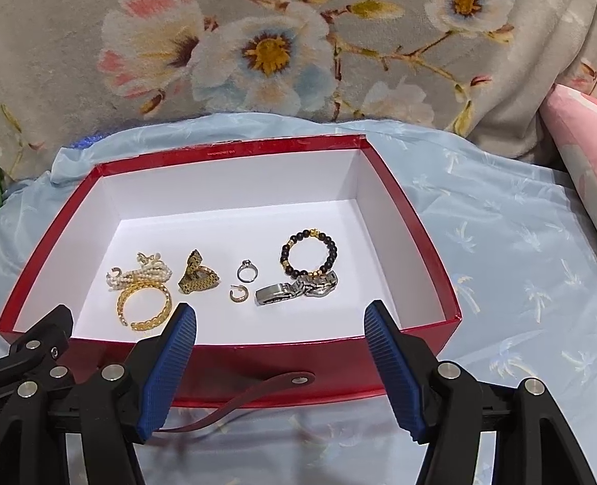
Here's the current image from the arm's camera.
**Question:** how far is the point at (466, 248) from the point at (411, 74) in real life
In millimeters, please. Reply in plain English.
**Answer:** The point at (411, 74) and the point at (466, 248) sit about 282 millimetres from each other.

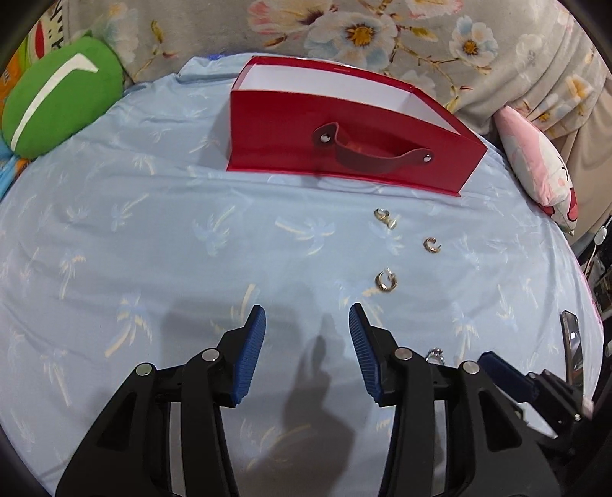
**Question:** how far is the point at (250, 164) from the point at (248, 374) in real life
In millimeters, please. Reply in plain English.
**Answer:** The point at (248, 374) and the point at (250, 164) sit about 217 millimetres from each other.

